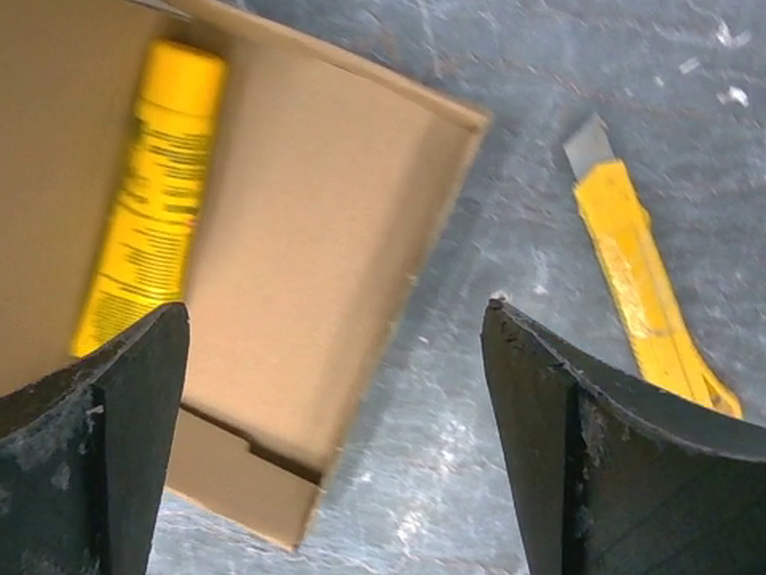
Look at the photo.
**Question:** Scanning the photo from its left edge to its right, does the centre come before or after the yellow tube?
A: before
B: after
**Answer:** B: after

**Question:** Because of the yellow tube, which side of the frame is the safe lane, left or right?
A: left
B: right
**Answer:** B: right

